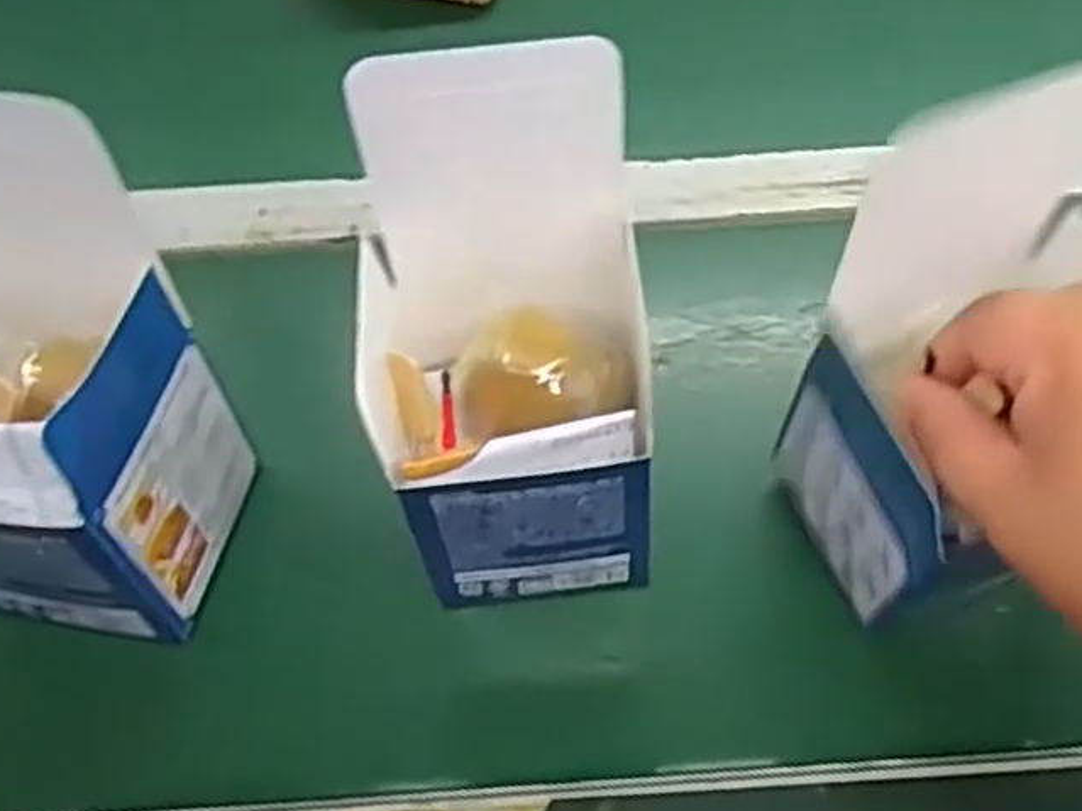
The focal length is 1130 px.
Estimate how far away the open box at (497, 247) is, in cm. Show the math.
Opposite edges: (472, 45), (526, 600)
Real span: about 18.8 cm
Span in the image = sqrt((526 - 472)^2 + (600 - 45)^2) = 558 px
Depth = focal length * real span / span in the image = 1130 * 18.8 / 558 = 38.1 cm
